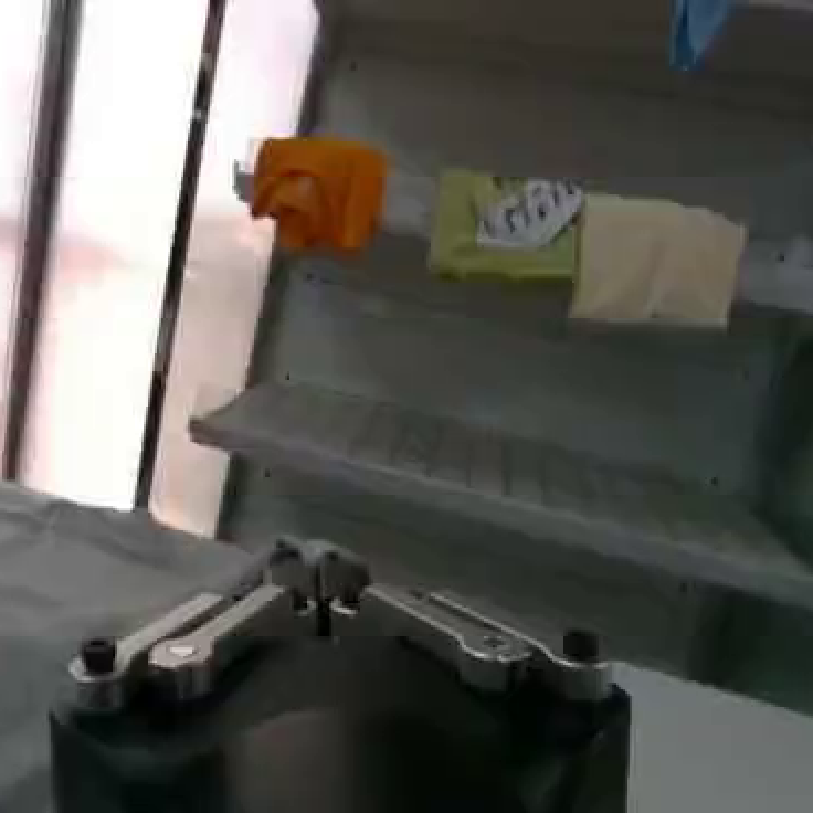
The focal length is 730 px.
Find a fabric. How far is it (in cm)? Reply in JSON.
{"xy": [469, 191], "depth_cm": 96.2}
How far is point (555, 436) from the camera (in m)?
1.346
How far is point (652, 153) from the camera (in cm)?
124.2
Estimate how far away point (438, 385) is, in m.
1.380
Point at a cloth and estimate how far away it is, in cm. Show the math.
Pixel: (321, 175)
Endpoints: (254, 188), (381, 200)
Apparent size = √((381 − 254)² + (200 − 188)²) = 128 px
True size ≈ 17.8 cm
Depth = focal length × true size ÷ apparent size = 730 × 17.8 ÷ 128 = 101.5 cm
